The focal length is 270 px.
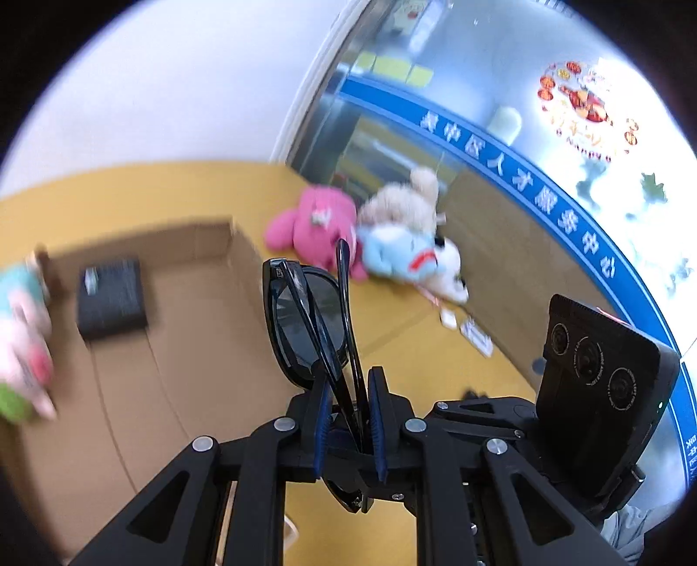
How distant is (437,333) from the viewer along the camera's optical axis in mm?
584

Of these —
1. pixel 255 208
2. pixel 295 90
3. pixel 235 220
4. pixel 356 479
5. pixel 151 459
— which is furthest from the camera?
pixel 295 90

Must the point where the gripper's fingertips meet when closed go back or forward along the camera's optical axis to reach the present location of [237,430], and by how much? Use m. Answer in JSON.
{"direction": "forward", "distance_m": 0.133}

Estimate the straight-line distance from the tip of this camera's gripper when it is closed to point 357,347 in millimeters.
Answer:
325

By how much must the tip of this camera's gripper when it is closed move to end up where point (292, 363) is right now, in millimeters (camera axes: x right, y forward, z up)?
(-28, -2, 4)

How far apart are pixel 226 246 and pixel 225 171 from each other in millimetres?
456

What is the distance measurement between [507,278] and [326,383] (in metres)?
0.693

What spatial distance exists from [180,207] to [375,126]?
0.658 metres

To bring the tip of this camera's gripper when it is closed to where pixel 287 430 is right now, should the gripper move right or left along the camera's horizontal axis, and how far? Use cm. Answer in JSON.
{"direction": "left", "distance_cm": 1.9}

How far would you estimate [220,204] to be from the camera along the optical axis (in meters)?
0.570

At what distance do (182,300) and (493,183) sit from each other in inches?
29.22

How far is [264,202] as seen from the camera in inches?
26.21

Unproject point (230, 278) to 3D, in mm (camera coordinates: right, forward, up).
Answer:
(-202, 419, 37)

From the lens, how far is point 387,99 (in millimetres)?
691

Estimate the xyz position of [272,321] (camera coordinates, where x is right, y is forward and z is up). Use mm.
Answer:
(-38, 126, -10)

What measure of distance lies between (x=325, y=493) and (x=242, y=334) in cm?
24.2

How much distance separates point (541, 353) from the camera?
0.607 metres

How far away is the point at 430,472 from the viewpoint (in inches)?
2.25

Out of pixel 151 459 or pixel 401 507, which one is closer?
pixel 151 459

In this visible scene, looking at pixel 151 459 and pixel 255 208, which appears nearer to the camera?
pixel 151 459

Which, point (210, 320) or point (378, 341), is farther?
point (378, 341)

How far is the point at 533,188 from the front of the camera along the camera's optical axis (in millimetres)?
515

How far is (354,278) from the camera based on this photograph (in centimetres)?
58.3

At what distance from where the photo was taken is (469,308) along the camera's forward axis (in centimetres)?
73.1

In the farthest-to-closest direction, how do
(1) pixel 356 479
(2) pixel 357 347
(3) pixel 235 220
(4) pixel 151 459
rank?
(3) pixel 235 220, (2) pixel 357 347, (4) pixel 151 459, (1) pixel 356 479

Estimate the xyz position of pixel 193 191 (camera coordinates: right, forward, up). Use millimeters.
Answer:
(-404, 562, 282)

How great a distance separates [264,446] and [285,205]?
2.381 ft
